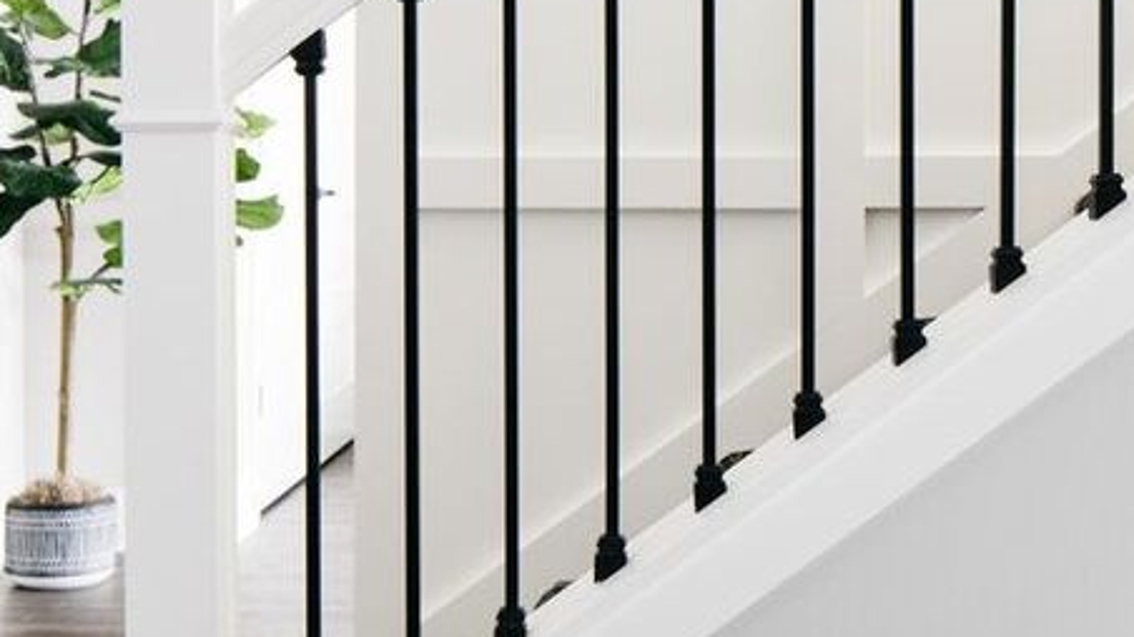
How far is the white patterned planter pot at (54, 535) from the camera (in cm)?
518.8
